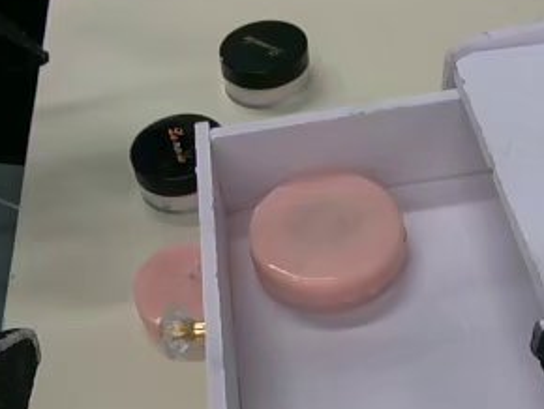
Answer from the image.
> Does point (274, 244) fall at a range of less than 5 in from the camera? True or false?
False.
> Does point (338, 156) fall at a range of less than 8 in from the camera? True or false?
False.
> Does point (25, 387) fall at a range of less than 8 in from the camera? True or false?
True.
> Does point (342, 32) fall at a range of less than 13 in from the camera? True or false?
False.
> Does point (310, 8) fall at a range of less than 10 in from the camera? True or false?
False.
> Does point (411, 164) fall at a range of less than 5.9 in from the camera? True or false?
False.
